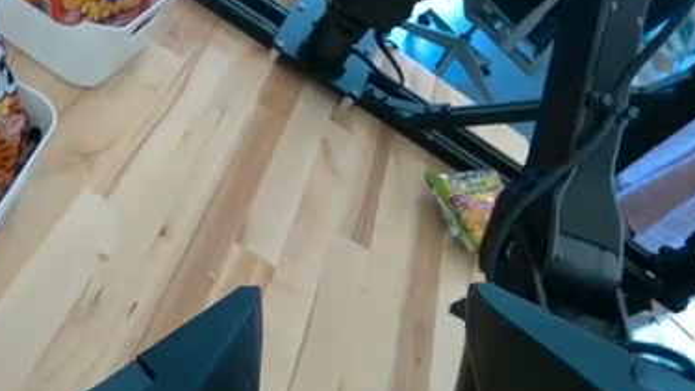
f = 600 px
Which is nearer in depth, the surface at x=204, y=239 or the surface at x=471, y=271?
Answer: The surface at x=204, y=239 is nearer.
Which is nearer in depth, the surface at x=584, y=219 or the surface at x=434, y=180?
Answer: The surface at x=584, y=219 is nearer.
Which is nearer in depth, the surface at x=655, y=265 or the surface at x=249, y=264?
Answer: The surface at x=249, y=264 is nearer.
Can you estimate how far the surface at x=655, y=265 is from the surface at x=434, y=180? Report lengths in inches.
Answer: Roughly 17 inches in a straight line.
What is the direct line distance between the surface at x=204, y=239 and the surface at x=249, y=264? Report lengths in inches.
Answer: That's roughly 2 inches.
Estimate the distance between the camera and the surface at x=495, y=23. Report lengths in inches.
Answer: Its depth is about 109 inches.
